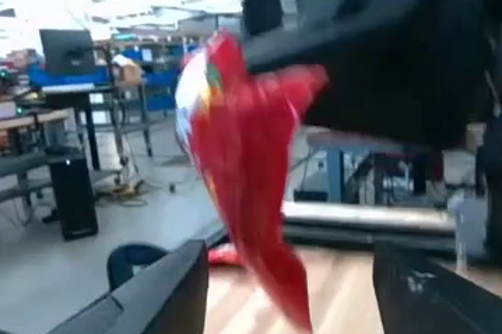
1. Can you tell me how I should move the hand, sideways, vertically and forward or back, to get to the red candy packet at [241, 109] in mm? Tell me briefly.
Shift 13 mm left, 37 mm up and 3 mm forward.
